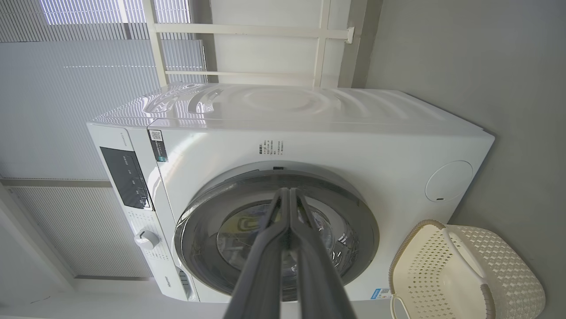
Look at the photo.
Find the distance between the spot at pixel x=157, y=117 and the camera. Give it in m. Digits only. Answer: 0.407
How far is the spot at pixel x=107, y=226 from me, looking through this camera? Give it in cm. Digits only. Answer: 152.9
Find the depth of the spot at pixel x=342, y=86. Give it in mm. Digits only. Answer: 1061
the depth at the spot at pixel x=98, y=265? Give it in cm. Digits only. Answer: 172.8
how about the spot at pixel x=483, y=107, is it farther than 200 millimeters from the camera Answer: yes
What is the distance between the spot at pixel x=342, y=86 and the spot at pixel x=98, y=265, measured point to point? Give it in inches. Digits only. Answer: 90.7
